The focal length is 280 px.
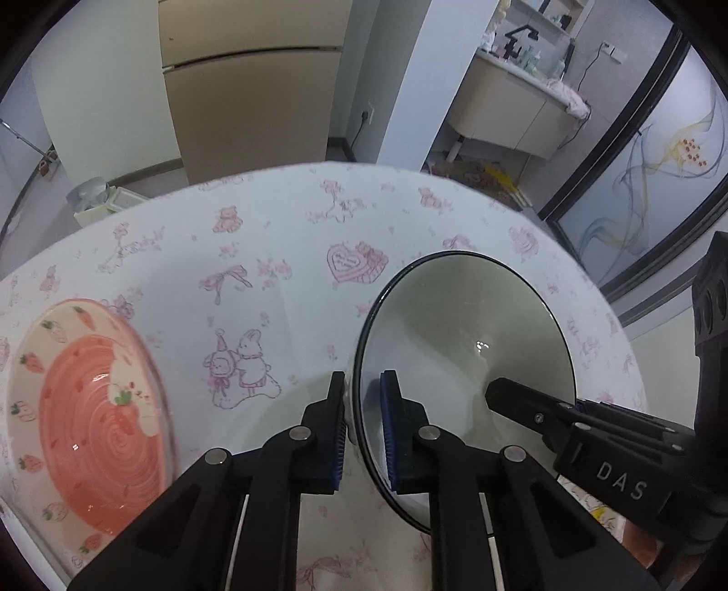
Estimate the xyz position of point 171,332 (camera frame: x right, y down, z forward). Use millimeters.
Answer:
(-125, 17, 151)

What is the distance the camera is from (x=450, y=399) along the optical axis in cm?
14.5

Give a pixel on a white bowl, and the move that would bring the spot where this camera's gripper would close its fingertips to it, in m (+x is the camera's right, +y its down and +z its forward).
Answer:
[454, 336], offset (0.048, -0.019, 0.010)

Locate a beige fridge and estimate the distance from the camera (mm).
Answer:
[250,90], 575 mm

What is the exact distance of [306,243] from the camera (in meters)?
0.20

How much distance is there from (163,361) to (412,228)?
21.6 centimetres

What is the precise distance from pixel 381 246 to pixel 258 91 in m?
0.76

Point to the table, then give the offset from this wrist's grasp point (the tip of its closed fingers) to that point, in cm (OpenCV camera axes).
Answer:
[273, 236], offset (-6.7, -8.7, 6.7)

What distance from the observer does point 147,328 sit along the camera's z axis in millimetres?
147

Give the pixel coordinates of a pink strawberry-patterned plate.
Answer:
[91, 408]

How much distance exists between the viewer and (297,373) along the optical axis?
0.523 feet

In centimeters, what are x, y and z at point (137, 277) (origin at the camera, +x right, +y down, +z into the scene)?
(-17.0, -2.3, 15.9)

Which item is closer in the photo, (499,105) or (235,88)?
(235,88)

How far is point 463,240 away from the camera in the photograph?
9.36 inches

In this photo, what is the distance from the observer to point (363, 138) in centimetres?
114.3

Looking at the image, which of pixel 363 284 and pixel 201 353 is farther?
pixel 363 284

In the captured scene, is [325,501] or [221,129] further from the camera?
[221,129]

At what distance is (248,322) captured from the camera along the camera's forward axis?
0.17 meters

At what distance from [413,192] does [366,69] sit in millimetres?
1179

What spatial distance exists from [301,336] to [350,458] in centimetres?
7.9

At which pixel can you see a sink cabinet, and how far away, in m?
(509, 108), 0.867 m

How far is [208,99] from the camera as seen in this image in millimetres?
546
